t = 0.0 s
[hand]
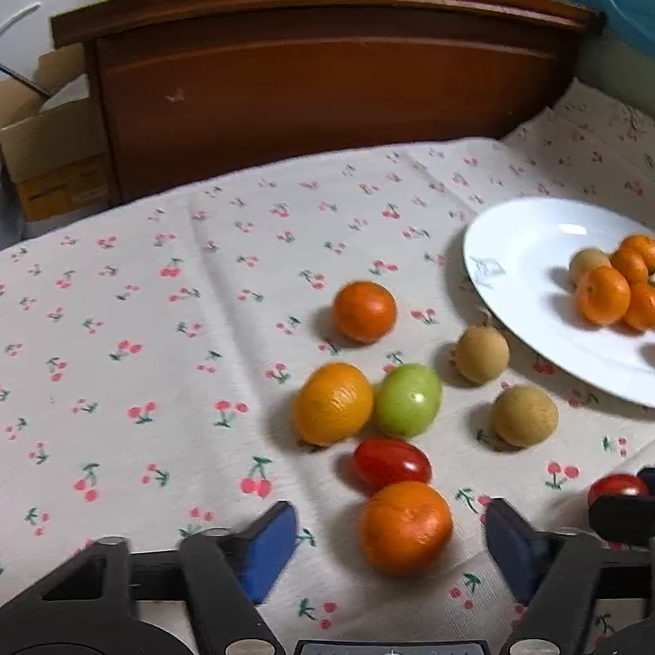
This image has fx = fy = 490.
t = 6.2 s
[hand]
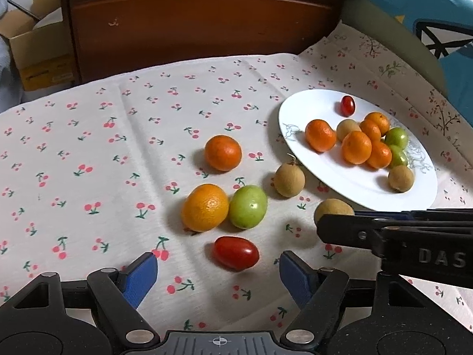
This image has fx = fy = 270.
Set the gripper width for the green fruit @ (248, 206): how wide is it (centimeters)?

2.9 centimeters

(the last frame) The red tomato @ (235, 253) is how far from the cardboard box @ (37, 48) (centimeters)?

51.7 centimeters

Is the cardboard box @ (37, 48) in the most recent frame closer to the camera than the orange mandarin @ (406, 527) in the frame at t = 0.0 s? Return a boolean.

false

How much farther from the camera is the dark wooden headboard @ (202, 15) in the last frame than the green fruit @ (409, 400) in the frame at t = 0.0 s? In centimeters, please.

15.0 centimeters

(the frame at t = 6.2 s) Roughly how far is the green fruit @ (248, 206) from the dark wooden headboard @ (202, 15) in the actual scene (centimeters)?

31.7 centimeters

